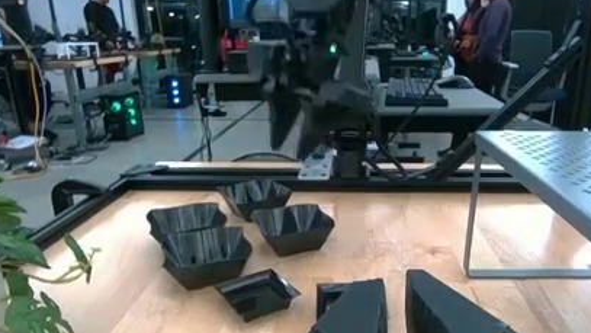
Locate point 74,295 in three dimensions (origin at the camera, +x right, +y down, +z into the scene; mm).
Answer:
(-222, 132, 490)

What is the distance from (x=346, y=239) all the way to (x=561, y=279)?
0.833 feet

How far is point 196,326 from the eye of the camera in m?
0.420

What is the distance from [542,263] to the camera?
49.3 centimetres

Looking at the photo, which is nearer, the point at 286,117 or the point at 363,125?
the point at 286,117

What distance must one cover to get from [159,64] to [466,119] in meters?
4.746

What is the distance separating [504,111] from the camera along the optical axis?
74.7 centimetres

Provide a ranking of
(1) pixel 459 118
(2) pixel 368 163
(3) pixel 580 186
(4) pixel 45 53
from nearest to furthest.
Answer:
(3) pixel 580 186, (2) pixel 368 163, (1) pixel 459 118, (4) pixel 45 53

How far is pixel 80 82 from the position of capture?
499.8cm

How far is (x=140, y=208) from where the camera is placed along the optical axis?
0.736 m

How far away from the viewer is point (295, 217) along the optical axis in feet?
1.865

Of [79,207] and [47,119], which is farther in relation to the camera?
[47,119]

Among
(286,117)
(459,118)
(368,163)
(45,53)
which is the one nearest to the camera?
(286,117)

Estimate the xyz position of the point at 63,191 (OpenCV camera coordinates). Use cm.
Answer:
(-34.7, 3.9, 74.4)

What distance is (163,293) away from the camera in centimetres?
48.4

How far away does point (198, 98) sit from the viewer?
4.310ft

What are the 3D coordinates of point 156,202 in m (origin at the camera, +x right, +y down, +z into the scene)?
(-0.214, 0.058, 0.755)

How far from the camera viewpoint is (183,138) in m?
5.077

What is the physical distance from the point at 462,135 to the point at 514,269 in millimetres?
762

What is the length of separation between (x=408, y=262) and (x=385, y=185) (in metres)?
0.261

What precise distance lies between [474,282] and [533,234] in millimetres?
157

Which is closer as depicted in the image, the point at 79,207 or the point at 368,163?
the point at 79,207

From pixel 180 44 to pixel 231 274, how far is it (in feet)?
16.351
